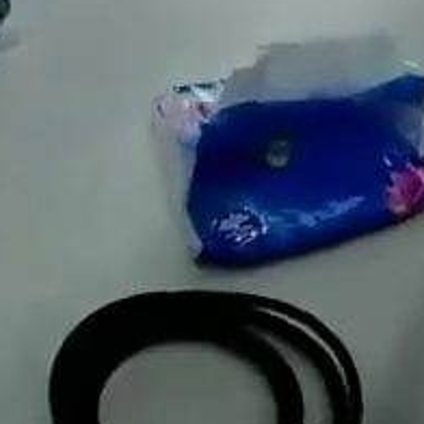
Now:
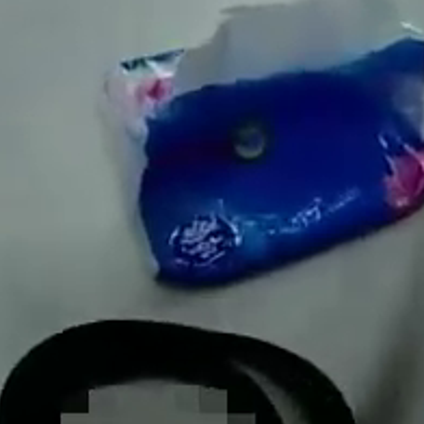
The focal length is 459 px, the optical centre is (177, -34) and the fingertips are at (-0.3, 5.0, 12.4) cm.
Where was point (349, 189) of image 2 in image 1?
[357, 196]
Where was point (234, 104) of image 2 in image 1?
[269, 121]
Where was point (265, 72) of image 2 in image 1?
[294, 96]
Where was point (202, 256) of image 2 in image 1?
[236, 239]
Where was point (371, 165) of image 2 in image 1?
[375, 177]
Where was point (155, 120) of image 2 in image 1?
[208, 124]
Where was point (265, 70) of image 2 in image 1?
[294, 94]
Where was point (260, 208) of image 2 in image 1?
[285, 206]
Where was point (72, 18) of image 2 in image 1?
[127, 50]
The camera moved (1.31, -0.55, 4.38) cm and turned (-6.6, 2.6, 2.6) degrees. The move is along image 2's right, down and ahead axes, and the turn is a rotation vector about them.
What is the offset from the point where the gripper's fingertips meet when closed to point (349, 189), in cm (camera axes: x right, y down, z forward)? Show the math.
Match in image 1: (357, 196)
Lens distortion: too large to triangulate
Estimated depth ~ 15.4 cm
Right of the camera ~ 6.7 cm
Down from the camera ~ 8.6 cm
Offset = (right, down, depth) - fingertips = (6.7, 8.6, 15.4) - (-0.3, 5.0, 12.4) = (7.0, 3.6, 3.0) cm
Between the fingers? no
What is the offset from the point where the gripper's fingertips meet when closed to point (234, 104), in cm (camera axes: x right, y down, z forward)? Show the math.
Match in image 1: (269, 121)
Lens distortion: too large to triangulate
Estimated depth ~ 15.6 cm
Right of the camera ~ 2.0 cm
Down from the camera ~ 4.9 cm
Offset = (right, down, depth) - fingertips = (2.0, 4.9, 15.6) - (-0.3, 5.0, 12.4) = (2.3, -0.1, 3.2) cm
Between the fingers? no
